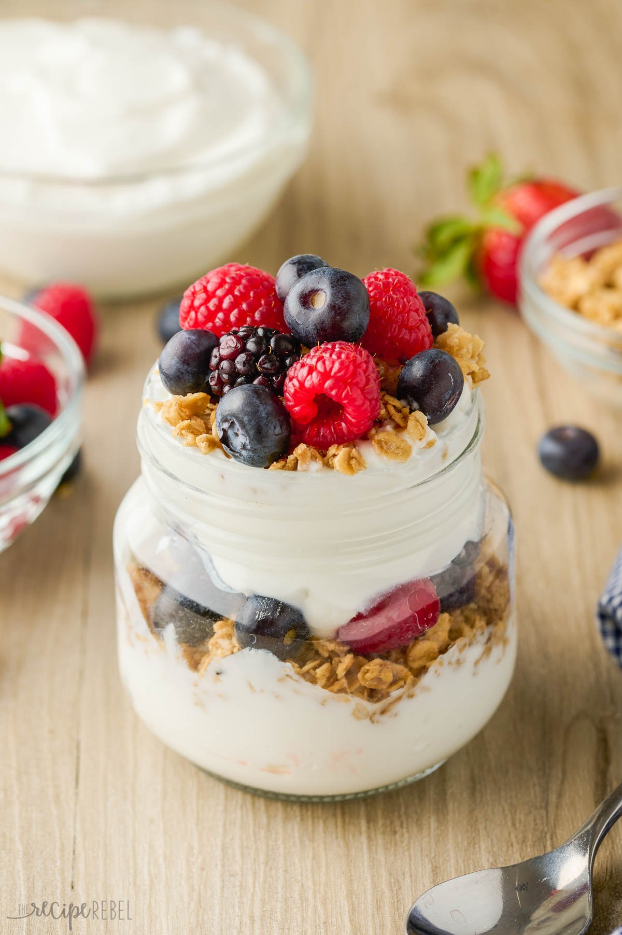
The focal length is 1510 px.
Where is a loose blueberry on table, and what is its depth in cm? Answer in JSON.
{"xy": [569, 453], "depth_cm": 40.9}
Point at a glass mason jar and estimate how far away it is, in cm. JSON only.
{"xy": [324, 607], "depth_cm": 28.6}
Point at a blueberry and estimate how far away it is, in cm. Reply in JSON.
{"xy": [253, 424], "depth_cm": 27.1}
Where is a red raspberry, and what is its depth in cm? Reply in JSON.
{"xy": [232, 301], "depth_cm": 29.1}
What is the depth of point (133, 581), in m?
0.311
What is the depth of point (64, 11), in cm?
55.1
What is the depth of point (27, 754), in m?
0.335
